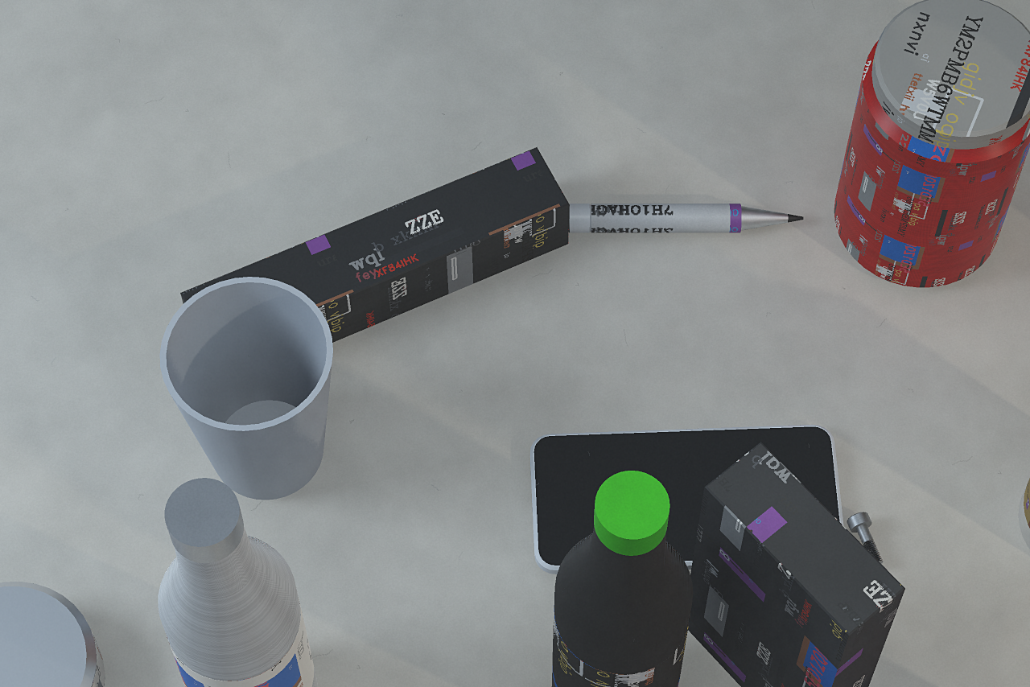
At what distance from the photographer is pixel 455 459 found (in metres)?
1.24

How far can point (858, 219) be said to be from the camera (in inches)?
49.37

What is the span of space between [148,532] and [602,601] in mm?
295

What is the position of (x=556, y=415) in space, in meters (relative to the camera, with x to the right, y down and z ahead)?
(0.021, 0.037, 1.250)

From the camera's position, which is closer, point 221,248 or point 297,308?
point 297,308

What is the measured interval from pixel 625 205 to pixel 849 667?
1.051 ft

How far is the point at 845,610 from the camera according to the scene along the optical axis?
3.354 ft

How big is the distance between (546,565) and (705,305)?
17.2 cm

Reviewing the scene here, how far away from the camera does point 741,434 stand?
123.5cm

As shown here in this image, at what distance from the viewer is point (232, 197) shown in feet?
4.30

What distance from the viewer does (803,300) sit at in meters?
1.28

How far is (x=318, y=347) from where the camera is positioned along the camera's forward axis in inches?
46.23

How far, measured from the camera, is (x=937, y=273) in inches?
49.75

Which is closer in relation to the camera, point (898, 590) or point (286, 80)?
point (898, 590)

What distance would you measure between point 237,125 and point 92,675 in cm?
33.2

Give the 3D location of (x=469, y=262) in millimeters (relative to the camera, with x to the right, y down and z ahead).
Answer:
(-24, -42, 1262)

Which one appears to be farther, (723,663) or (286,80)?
(286,80)
